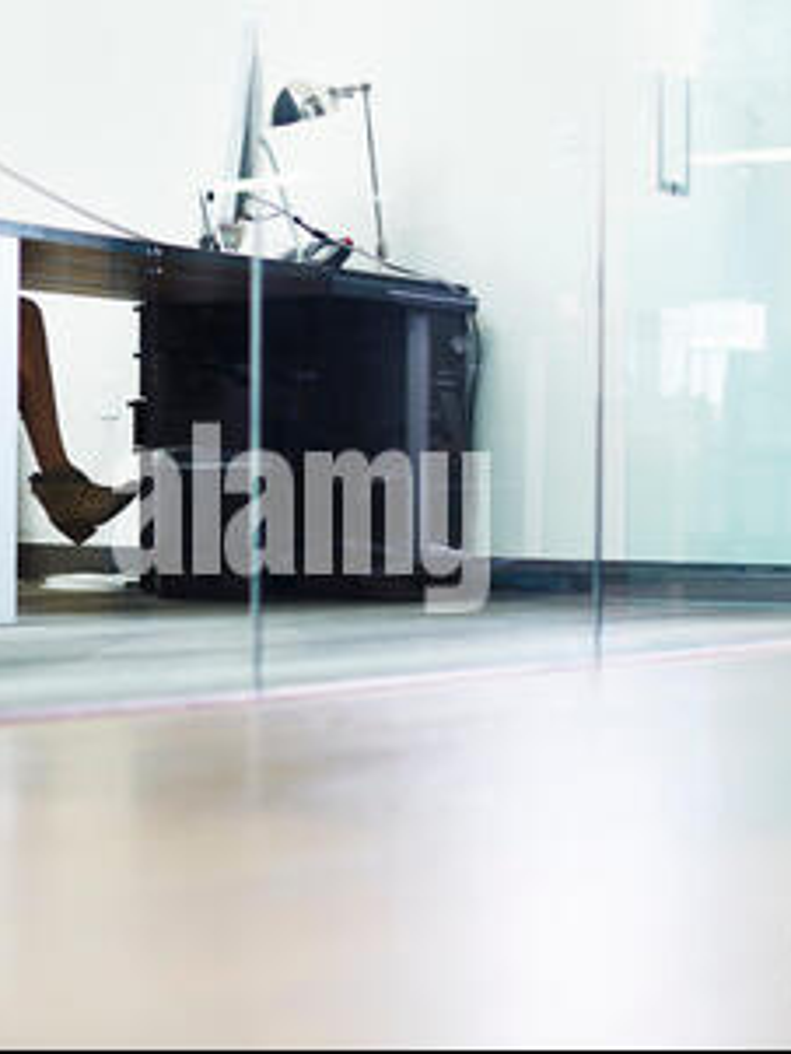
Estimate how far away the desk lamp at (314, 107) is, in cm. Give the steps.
Endpoints: (365, 81), (383, 262)
Real span ≈ 32.0 cm
Apparent span = √((383 - 365)² + (262 - 81)²) = 182 px
Focal length ≈ 2130 px
Depth = focal length × real span / apparent span = 2130 × 32.0 / 182 = 374.5 cm
